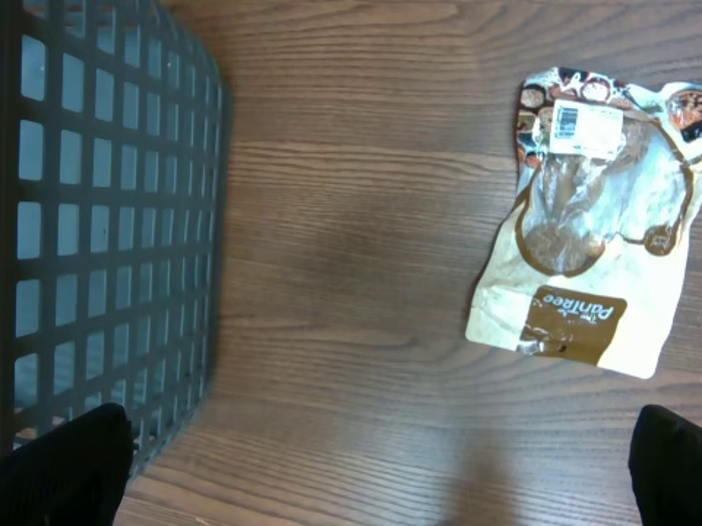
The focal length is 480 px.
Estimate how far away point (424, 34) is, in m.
0.405
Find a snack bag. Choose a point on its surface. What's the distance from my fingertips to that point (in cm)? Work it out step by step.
Where the fingertips would meet: at (368, 432), depth ≈ 9.5 cm
Snack bag: at (603, 219), depth ≈ 36.6 cm
Forward = object depth − fingertip depth = 36.6 − 9.5 = 27.1 cm
Right of the fingertips ≈ 17.9 cm
Down from the fingertips ≈ -6.8 cm
Distance = √(forward² + right² + down²) = √(27.1² + 17.9² + (-6.8)²) = 33.2 cm
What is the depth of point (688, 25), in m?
0.363
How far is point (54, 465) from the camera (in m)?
0.073
